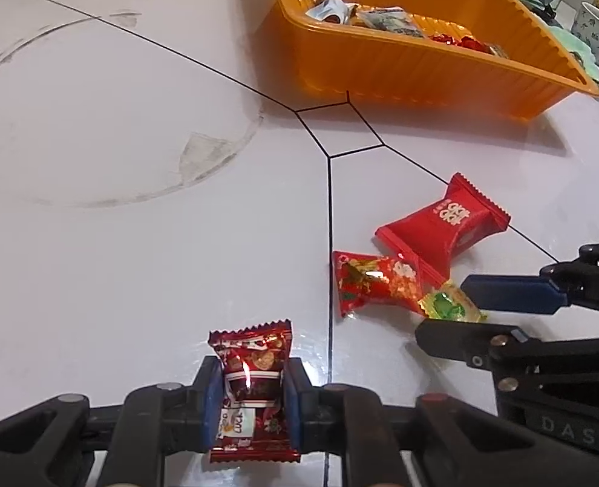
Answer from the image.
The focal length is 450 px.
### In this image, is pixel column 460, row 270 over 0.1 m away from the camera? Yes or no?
Yes.

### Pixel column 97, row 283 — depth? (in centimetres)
19.9 cm.

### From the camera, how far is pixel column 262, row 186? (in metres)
0.253 m.

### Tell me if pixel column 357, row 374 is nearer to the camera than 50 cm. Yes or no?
Yes.

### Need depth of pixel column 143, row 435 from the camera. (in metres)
0.076 m.

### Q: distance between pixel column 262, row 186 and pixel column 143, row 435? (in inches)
7.5 in.

